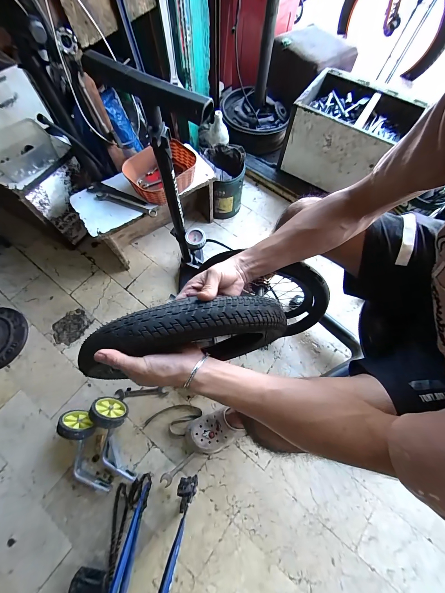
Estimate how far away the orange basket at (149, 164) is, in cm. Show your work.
Endpoints: (135, 191), (194, 152)
Actual size ≈ 22.7 cm
Size in the image = √((194 - 135)² + (191 - 152)²) = 71 px
Focal length ≈ 240 px
Depth = focal length · actual size / size in the image = 240 · 22.7 / 71 = 76.7 cm
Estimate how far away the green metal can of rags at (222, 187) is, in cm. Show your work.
Endpoints: (220, 144), (235, 215)
Actual size ≈ 29.8 cm
Size in the image = √((235 - 220)² + (215 - 144)²) = 73 px
Depth = focal length · actual size / size in the image = 240 · 29.8 / 73 = 98.0 cm
